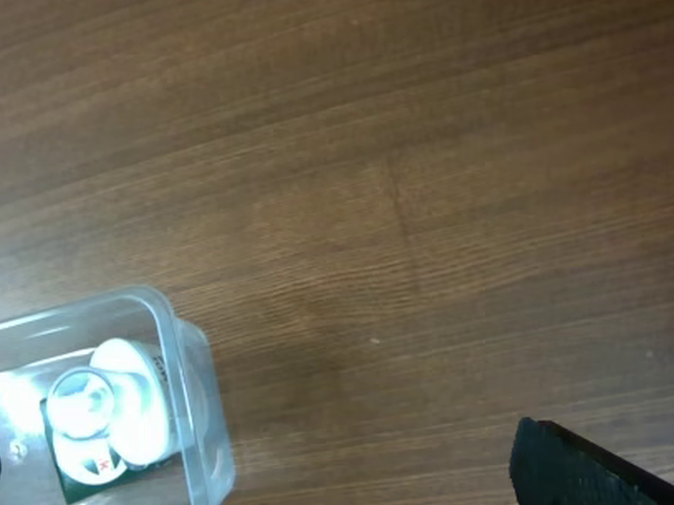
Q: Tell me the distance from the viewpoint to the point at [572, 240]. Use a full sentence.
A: The range from the camera to the point at [572, 240] is 342 mm.
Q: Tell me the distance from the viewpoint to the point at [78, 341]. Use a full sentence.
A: The range from the camera to the point at [78, 341] is 348 mm.
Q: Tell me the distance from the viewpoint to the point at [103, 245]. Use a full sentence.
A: The range from the camera to the point at [103, 245] is 361 mm.
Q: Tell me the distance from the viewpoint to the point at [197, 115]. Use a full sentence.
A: The range from the camera to the point at [197, 115] is 376 mm.
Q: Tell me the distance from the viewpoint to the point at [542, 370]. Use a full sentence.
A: The range from the camera to the point at [542, 370] is 328 mm.
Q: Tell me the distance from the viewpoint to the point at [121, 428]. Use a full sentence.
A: The range from the camera to the point at [121, 428] is 230 mm.
